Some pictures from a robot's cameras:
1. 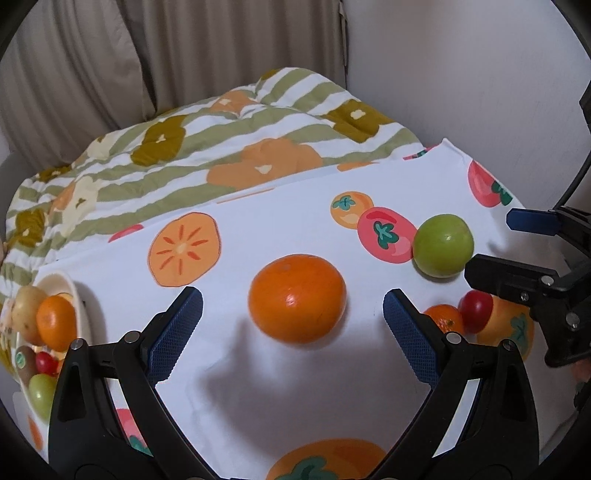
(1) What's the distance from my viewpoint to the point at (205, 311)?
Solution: 0.161 m
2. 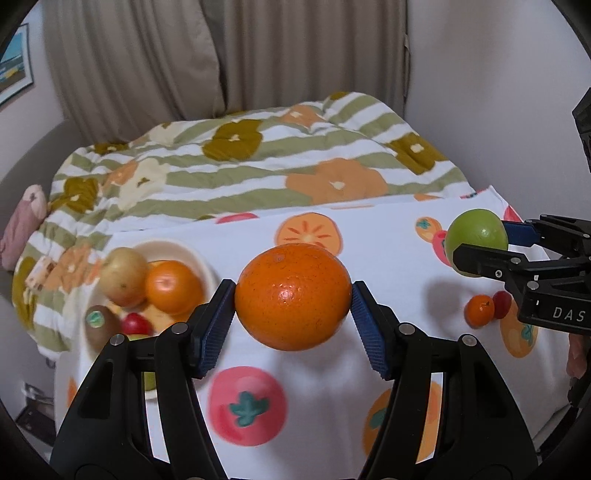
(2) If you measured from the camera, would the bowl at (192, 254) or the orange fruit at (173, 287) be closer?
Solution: the orange fruit
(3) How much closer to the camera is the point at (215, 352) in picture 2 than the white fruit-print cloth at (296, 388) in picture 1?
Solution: 0.047 m
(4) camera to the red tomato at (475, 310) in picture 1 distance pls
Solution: 0.120 m
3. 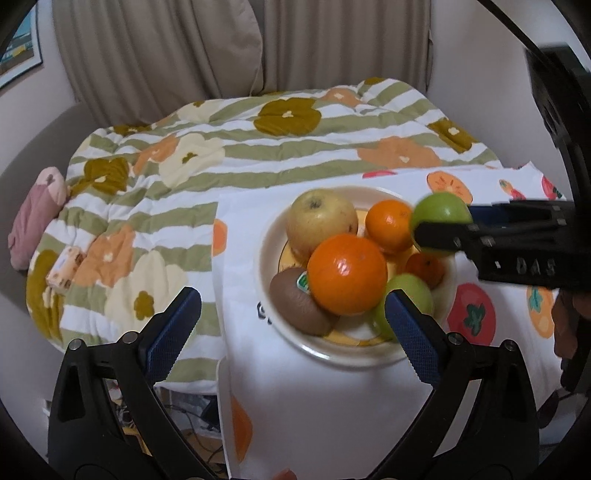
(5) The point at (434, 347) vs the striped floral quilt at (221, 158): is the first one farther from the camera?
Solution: no
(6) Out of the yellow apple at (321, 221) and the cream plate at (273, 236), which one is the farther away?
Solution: the cream plate
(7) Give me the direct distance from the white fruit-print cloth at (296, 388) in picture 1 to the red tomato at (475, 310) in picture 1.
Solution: 0.141 m
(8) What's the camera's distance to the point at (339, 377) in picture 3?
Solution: 0.159 m
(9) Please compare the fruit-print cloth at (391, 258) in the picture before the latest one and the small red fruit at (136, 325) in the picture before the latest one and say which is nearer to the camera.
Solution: the small red fruit
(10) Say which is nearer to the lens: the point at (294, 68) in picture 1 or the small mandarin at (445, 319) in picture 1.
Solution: the small mandarin at (445, 319) in picture 1
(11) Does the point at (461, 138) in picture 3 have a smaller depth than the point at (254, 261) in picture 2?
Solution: no
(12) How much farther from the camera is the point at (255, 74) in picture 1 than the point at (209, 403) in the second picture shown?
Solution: 0.822 m
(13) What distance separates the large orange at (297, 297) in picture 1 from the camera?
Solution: 0.119 m
